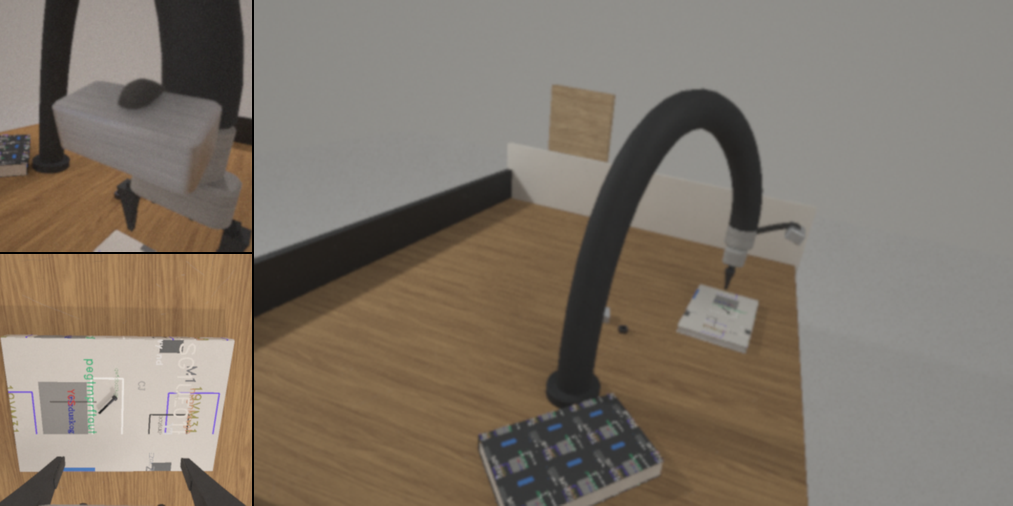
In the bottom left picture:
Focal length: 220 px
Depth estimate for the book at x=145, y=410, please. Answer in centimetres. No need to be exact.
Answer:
23 cm
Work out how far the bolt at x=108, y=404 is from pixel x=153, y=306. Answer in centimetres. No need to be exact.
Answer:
10 cm
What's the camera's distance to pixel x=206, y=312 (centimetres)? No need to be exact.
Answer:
22 cm
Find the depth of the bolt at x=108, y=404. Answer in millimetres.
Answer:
222 mm
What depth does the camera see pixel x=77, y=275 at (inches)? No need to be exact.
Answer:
8 in
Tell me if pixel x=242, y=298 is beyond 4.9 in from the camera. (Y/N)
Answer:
Y
